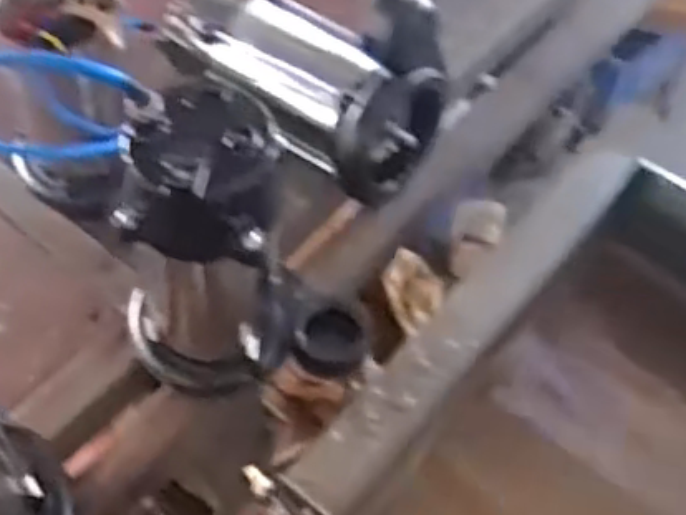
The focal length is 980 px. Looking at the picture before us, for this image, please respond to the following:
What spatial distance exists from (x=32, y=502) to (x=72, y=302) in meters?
0.168

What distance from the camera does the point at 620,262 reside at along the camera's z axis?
0.919 metres

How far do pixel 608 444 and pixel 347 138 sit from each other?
33.6 centimetres

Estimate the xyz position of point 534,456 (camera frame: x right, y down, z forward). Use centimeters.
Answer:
(16.1, 16.8, 82.9)

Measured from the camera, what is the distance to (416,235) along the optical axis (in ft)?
2.633

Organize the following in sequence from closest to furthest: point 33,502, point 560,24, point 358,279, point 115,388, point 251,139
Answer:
1. point 251,139
2. point 33,502
3. point 115,388
4. point 358,279
5. point 560,24

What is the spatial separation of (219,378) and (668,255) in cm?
43.0

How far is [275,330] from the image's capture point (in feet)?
2.257

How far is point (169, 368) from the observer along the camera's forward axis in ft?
2.261

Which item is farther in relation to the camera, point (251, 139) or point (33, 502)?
point (33, 502)

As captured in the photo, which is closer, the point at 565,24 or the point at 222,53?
the point at 222,53

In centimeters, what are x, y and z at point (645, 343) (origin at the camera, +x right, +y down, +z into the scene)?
(29.8, 8.5, 97.9)

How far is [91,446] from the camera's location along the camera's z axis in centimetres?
69.4

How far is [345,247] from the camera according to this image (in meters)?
0.789

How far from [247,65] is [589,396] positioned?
39.7 cm

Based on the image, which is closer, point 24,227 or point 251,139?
point 251,139

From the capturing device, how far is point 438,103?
785 mm

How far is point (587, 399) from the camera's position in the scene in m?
0.832

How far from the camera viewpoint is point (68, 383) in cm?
70.3

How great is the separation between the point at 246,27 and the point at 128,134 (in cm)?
29.8

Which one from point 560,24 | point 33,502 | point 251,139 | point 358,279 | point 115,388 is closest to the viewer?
point 251,139

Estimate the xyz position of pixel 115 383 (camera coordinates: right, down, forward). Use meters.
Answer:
(-0.166, 0.092, 0.705)
